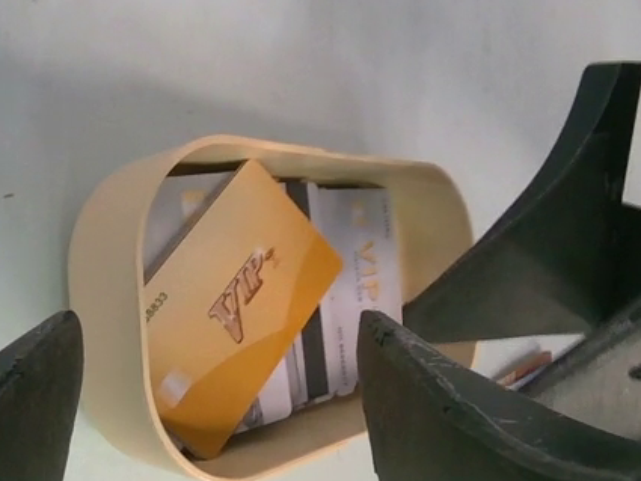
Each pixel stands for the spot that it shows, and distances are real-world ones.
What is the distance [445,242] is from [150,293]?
16.4cm

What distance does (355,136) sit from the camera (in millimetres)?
317

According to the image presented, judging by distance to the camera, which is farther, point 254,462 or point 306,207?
point 306,207

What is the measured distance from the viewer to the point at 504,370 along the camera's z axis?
0.42m

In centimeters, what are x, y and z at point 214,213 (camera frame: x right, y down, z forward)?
(-3.4, -0.9, 20.5)

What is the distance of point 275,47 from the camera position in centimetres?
27.5

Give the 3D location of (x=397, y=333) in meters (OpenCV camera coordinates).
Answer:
(0.014, 0.018, 0.129)

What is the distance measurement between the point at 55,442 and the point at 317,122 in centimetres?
20.6

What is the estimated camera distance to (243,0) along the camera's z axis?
0.26 metres

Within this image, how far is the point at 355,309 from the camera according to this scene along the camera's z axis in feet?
0.93

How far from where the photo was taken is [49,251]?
7.30 inches

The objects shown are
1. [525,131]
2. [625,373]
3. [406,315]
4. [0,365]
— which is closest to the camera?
[0,365]

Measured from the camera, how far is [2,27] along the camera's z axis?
17.9cm

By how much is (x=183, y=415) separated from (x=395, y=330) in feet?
0.30

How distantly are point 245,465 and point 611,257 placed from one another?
0.15 m

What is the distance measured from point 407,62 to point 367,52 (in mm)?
39

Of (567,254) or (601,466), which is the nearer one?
(601,466)

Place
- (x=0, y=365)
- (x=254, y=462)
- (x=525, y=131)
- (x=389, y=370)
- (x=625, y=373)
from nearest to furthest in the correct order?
(x=0, y=365)
(x=389, y=370)
(x=625, y=373)
(x=254, y=462)
(x=525, y=131)

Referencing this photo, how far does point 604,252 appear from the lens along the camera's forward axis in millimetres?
249

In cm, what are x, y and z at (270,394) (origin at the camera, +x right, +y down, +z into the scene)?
(-1.7, 5.2, 21.9)

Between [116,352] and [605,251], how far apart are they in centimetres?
17.8

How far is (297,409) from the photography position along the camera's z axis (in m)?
0.25

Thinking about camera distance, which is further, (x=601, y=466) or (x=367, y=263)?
(x=367, y=263)
